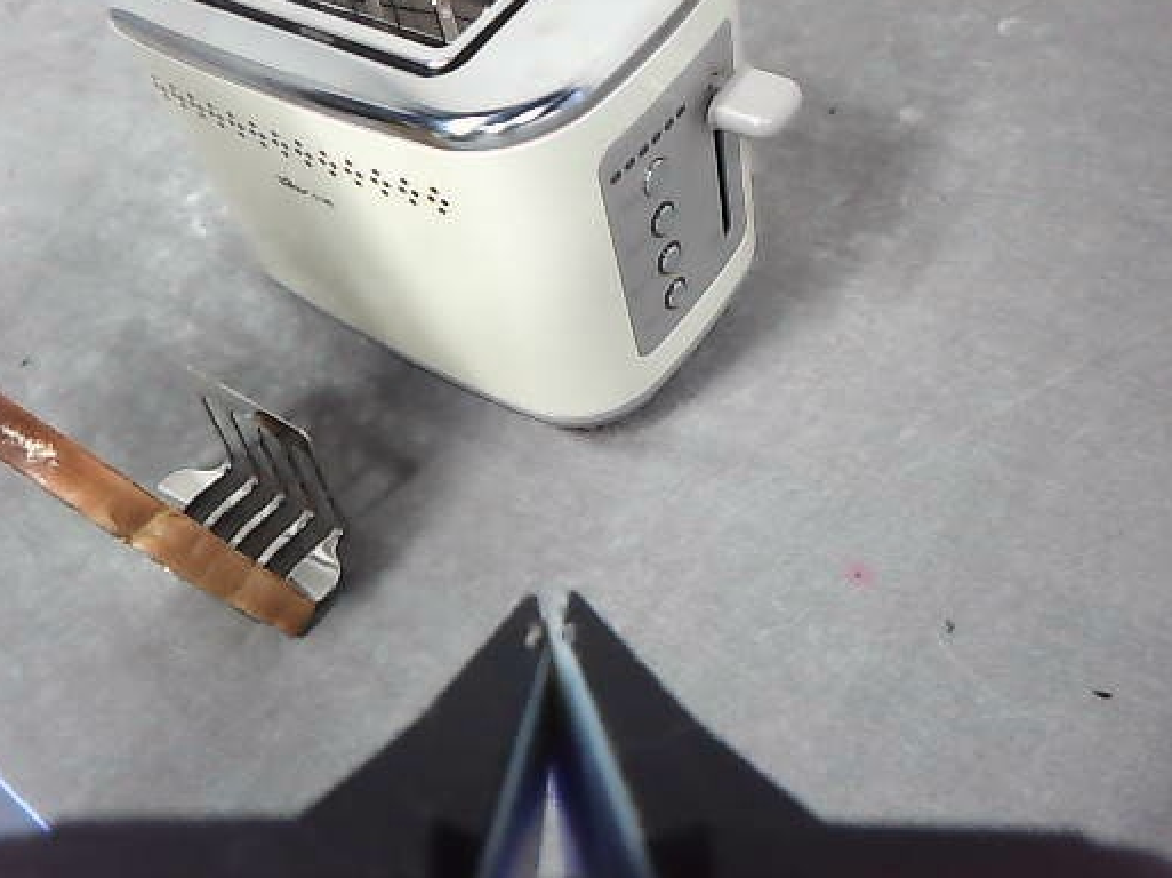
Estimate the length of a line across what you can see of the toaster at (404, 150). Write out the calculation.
Real span ≈ 23.4 cm
Opposite edges: (199, 150), (750, 150)
Span in the image = 750 - 199 = 551 px
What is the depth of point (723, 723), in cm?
37.6
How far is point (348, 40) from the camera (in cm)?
35.8
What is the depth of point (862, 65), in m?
0.564
